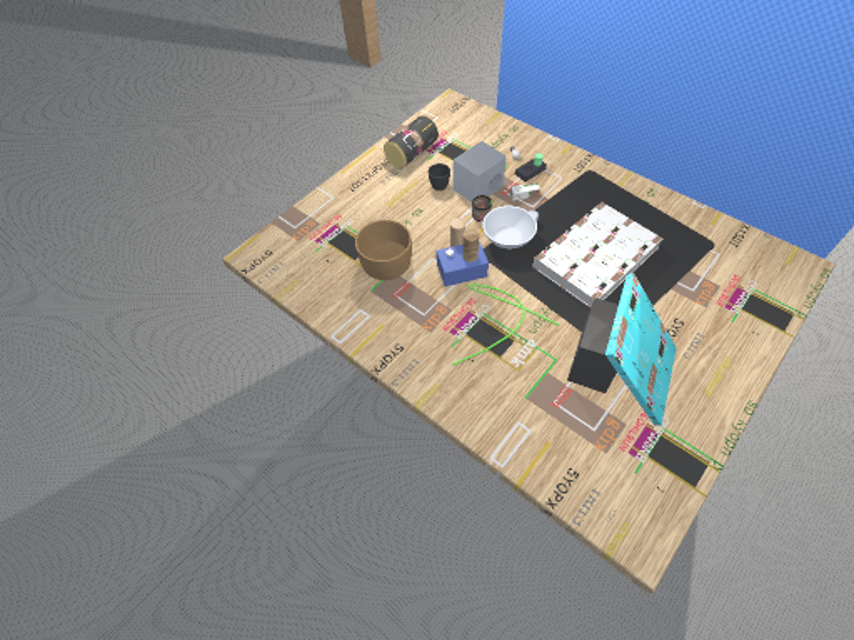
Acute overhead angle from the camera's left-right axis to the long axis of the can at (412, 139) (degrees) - 51°
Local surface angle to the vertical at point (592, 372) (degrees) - 0°
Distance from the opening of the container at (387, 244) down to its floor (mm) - 54 mm
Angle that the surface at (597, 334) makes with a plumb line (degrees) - 90°
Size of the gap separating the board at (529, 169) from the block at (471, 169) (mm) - 43 mm
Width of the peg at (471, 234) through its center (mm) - 29 mm
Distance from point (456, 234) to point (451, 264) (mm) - 61 mm
